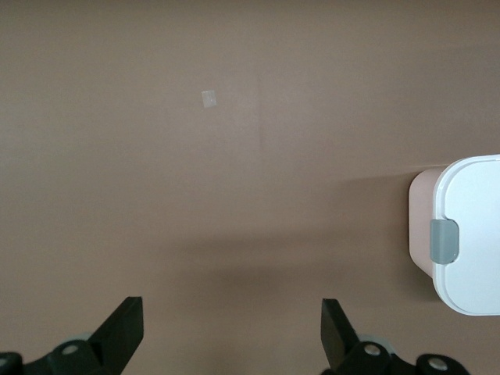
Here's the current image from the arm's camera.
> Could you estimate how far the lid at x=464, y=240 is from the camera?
43.2 cm.
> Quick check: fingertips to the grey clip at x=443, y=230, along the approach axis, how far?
26.6 cm.
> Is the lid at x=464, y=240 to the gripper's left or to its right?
Right.
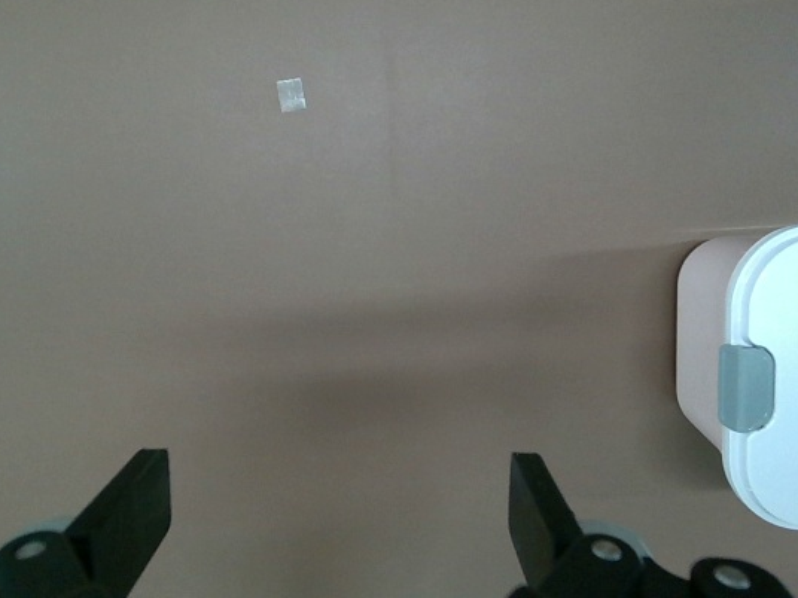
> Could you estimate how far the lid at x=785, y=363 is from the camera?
42.2 cm.
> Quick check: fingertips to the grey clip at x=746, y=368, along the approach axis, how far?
25.5 cm.
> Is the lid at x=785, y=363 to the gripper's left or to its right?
Right.
